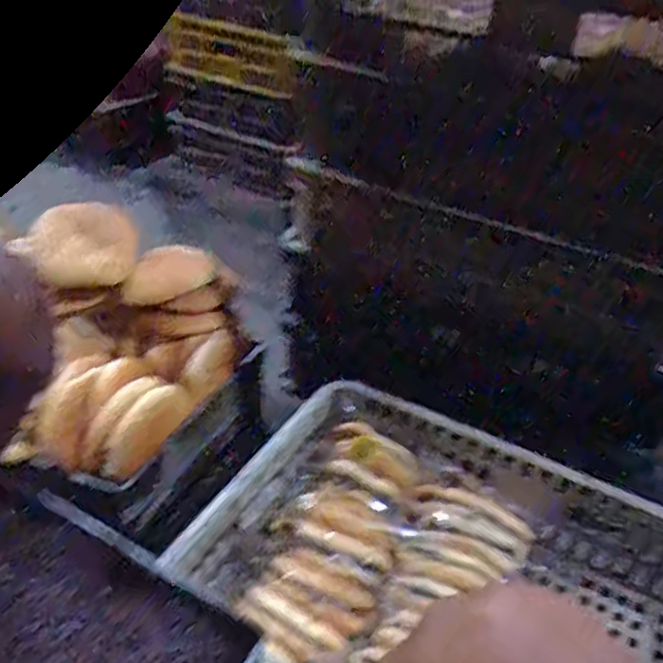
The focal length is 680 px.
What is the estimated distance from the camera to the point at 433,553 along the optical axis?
82.6 cm

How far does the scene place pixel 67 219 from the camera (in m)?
0.918

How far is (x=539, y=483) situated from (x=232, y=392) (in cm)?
44.7

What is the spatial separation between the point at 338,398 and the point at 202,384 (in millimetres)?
196

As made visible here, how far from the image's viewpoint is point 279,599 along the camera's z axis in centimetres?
75.6

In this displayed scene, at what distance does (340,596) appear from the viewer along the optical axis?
2.567ft

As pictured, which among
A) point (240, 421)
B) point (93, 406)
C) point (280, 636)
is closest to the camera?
point (280, 636)

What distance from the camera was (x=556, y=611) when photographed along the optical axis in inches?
33.49

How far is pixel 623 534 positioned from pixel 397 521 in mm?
289

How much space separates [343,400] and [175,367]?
24.1 cm

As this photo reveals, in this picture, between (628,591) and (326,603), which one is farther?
(628,591)

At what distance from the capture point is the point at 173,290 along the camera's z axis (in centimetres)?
94.6

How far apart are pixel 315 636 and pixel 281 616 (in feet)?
0.139

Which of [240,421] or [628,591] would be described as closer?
[628,591]

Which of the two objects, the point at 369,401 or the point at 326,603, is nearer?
the point at 326,603

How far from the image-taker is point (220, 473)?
965mm

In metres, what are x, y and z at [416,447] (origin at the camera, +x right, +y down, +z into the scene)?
(0.117, 0.161, 0.936)

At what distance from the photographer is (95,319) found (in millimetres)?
934

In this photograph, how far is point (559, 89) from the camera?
422 millimetres

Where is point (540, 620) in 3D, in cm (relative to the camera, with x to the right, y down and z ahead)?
(25.9, 35.9, 84.0)

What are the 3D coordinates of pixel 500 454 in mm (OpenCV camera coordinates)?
(225, 163, 902)

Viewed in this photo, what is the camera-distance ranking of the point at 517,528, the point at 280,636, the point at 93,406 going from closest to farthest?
the point at 280,636 < the point at 93,406 < the point at 517,528

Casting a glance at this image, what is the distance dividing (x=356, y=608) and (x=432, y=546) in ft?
0.399
